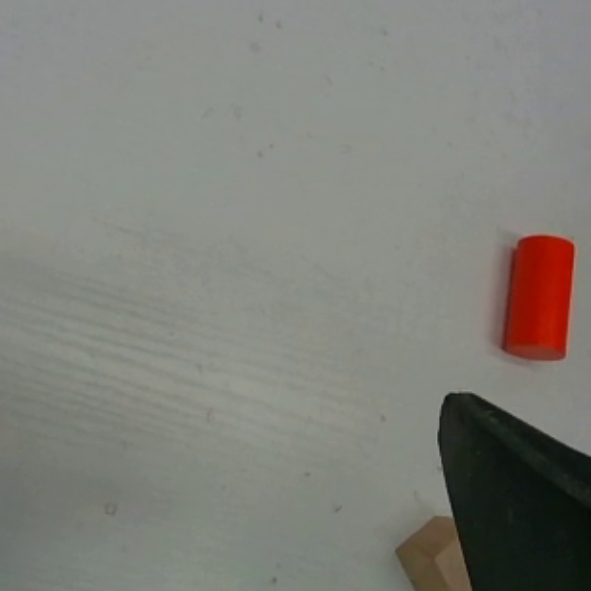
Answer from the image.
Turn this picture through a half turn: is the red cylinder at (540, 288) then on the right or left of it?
Left
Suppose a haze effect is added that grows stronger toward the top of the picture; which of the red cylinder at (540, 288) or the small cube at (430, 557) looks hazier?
The red cylinder
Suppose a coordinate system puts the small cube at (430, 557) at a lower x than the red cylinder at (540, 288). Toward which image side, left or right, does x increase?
Right
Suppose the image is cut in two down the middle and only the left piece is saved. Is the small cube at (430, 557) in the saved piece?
No
